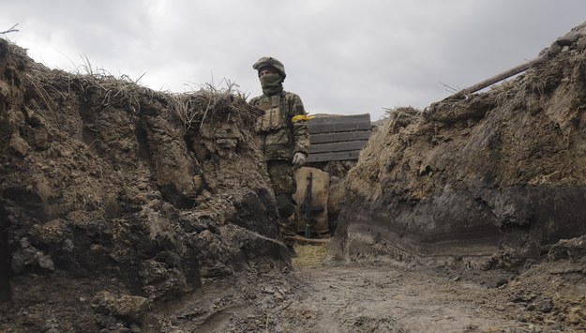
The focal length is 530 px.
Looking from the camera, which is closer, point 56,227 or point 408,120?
point 56,227

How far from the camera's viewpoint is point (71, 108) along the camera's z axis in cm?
400

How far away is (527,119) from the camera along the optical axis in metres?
4.91

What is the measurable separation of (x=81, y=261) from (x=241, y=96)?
2709 mm

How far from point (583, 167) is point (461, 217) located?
1.54 meters

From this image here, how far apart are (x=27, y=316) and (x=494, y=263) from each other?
12.3 feet

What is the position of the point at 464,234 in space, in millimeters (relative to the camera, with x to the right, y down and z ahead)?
(1751, 699, 5449)

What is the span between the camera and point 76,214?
3396 mm

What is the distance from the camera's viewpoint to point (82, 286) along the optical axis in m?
3.22

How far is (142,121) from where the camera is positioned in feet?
14.9

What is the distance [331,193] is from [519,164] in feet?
25.7

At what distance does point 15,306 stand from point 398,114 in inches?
254

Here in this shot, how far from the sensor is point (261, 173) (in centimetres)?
544

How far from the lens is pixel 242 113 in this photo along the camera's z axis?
5.49 meters

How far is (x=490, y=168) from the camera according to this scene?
17.4 feet

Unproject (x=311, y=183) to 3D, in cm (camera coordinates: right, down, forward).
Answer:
(44, 40, 1254)

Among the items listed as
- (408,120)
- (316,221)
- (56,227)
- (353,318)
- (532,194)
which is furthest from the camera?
(316,221)

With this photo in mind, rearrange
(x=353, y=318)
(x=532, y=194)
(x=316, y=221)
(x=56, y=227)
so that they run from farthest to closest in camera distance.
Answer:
(x=316, y=221) → (x=532, y=194) → (x=353, y=318) → (x=56, y=227)

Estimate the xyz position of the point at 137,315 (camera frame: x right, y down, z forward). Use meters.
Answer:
(-0.96, 0.92, 3.29)

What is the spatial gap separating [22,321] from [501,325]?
2.83 meters

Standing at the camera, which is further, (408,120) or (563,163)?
(408,120)

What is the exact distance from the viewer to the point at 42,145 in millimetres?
3469
